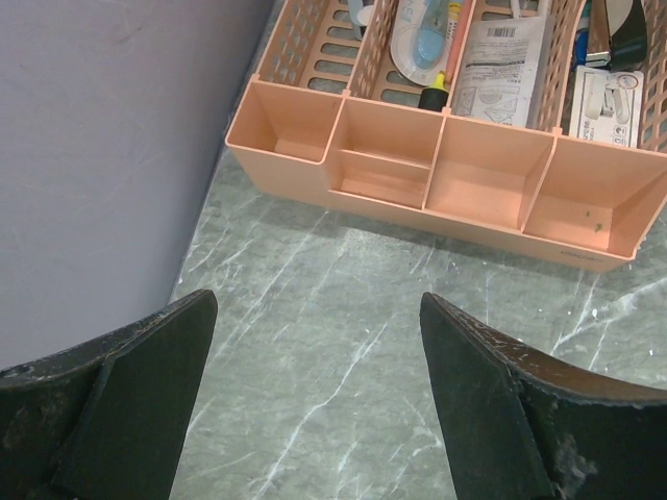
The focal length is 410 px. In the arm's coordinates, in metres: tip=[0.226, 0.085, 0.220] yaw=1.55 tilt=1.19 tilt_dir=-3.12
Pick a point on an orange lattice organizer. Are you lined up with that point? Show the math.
Orange lattice organizer: pixel (477, 174)
Going straight down, the gripper lands at: (361, 352)
Gap right in the picture ≈ 0.104 m
Gap up in the picture ≈ 0.147 m
Picture right, in the arm's axes = (cos(yaw), sin(yaw)) = (cos(1.55), sin(1.55)) = (0.021, 1.000)
Picture up, in the arm's axes = (-sin(yaw), cos(yaw)) = (-1.000, 0.021)
Move = gap right × picture right + gap up × picture up = 0.104 × (0.021, 1.000) + 0.147 × (-1.000, 0.021) = (-0.145, 0.107) m
Target = tip + move = (0.226, 0.085) + (-0.145, 0.107) = (0.081, 0.192) m
Distance to move = √((-0.145)² + 0.107²) = 0.180 m
Lined up (within 0.02 m)? 0.180 ≥ 0.02, so no
